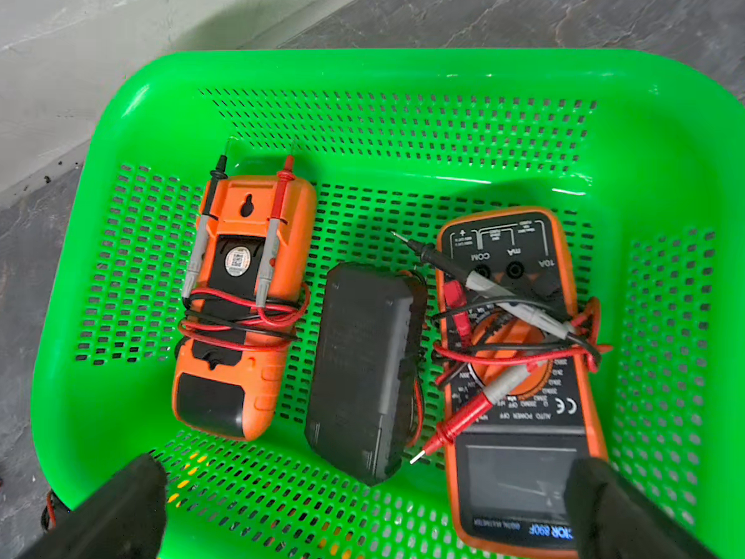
If the orange meter located at <243, 298> and the black meter located at <368, 370> were packed in a box in reverse order from how the photo shows them, which side would the orange meter located at <243, 298> be on, left or right? -> Right.
If a vertical crop line were drawn between the orange meter located at <243, 298> and the black meter located at <368, 370>, which side, right or left, should you keep to retain the orange meter located at <243, 298>? -> Left.
